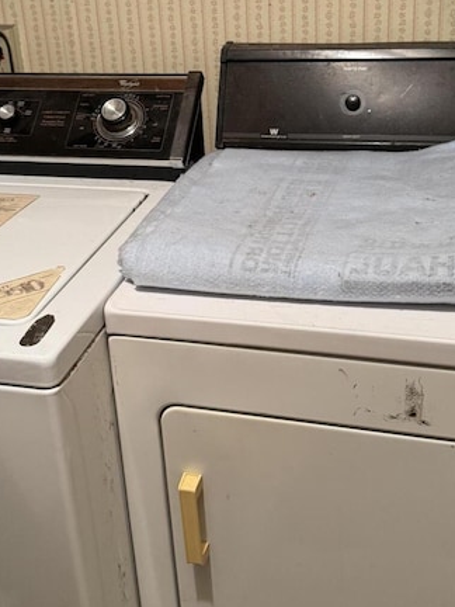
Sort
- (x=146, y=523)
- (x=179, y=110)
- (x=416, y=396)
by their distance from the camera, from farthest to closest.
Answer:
1. (x=179, y=110)
2. (x=146, y=523)
3. (x=416, y=396)

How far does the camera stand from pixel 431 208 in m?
1.10

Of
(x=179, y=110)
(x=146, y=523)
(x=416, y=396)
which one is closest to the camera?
(x=416, y=396)

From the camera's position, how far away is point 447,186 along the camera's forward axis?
1155 mm

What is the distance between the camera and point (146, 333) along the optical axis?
3.39 ft

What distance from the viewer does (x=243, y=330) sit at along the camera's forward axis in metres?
1.00

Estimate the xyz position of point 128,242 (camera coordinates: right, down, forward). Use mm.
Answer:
(-123, -76, 1077)

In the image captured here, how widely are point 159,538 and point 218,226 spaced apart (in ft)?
1.37

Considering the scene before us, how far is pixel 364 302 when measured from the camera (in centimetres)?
100

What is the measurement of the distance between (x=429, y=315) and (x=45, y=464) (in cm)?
46

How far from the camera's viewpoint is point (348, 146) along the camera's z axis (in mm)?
1371

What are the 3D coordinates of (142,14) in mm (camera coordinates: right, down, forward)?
(-161, -545, 1593)

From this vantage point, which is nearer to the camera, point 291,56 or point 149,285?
point 149,285

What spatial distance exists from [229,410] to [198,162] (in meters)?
0.46

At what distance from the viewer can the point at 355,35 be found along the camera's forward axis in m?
1.51

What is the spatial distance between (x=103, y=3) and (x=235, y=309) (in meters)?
0.86

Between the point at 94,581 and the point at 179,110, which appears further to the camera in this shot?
the point at 179,110

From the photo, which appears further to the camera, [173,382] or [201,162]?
[201,162]

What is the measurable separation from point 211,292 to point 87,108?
547mm

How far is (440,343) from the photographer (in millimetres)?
938

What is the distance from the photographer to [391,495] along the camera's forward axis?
1.05m

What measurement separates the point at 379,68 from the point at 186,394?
639 mm

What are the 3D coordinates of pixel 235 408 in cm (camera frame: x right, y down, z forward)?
(1, 12, 105)
